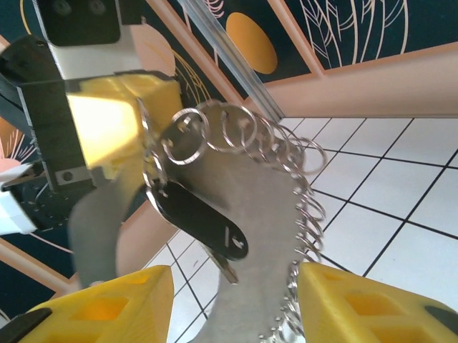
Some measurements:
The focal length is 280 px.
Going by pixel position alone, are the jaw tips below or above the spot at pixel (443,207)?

below

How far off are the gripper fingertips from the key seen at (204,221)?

3.1 cm

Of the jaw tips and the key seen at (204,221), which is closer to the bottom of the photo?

the jaw tips

